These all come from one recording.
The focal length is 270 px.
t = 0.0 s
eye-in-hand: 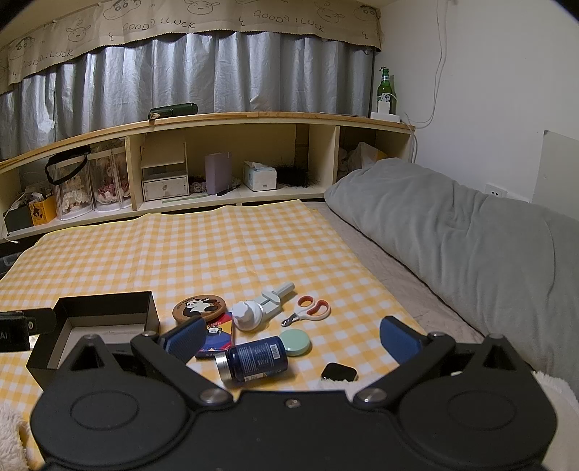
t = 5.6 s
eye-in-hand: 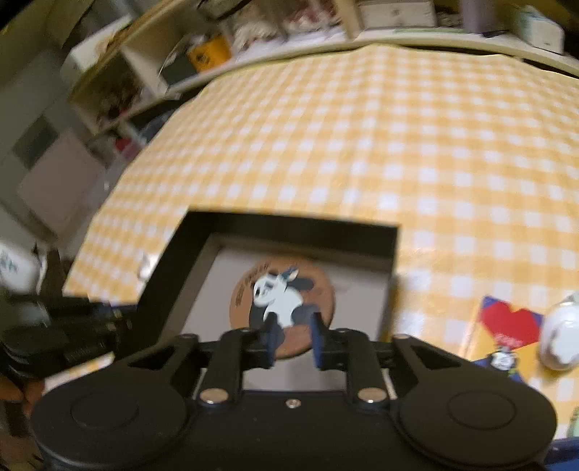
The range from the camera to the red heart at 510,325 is 15.0 centimetres.
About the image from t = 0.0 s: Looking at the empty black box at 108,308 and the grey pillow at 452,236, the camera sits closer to the empty black box.
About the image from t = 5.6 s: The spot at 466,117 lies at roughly 27.1 centimetres from the camera.
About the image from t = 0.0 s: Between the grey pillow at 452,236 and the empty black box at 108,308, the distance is 72.8 centimetres.
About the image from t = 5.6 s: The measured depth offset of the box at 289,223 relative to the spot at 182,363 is 15.0 centimetres.
